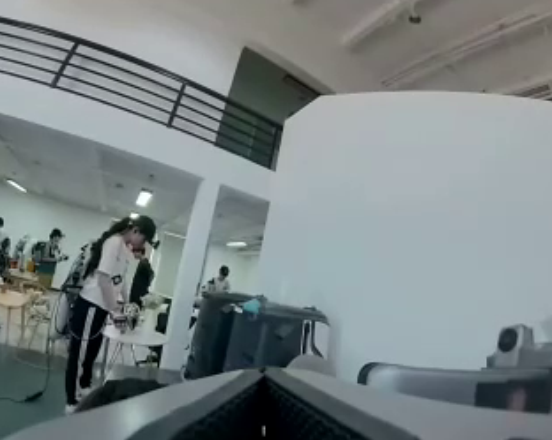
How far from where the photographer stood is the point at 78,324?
146.0 cm

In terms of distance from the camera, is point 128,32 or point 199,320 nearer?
point 199,320

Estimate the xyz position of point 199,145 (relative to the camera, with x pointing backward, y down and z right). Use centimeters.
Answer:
(-320.2, -94.5, -95.8)

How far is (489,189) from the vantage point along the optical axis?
1437 millimetres

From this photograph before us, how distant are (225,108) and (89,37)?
6.955 feet

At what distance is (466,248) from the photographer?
1.461 metres

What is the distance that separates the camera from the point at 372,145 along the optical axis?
234.9 cm

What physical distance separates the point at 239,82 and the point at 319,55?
1603 millimetres

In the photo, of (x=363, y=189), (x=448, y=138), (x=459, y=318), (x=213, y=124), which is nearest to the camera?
(x=459, y=318)

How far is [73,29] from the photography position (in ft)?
8.277

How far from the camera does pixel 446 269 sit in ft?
4.979

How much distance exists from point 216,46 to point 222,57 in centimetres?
20.3

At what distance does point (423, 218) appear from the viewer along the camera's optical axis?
1.751 metres

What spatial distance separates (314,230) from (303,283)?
0.541 m

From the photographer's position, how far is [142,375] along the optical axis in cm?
248.7

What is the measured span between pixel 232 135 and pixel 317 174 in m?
1.483

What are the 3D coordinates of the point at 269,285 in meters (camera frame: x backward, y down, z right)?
(-2.994, 0.754, -0.066)

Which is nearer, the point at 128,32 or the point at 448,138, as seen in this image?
the point at 448,138

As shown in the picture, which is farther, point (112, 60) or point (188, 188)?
point (188, 188)

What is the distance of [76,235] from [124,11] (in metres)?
4.579

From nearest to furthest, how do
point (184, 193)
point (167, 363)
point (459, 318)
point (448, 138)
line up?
point (459, 318) < point (448, 138) < point (167, 363) < point (184, 193)

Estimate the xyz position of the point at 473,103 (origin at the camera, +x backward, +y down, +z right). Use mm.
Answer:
(-1642, -855, 1442)

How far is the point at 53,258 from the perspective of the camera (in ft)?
13.545
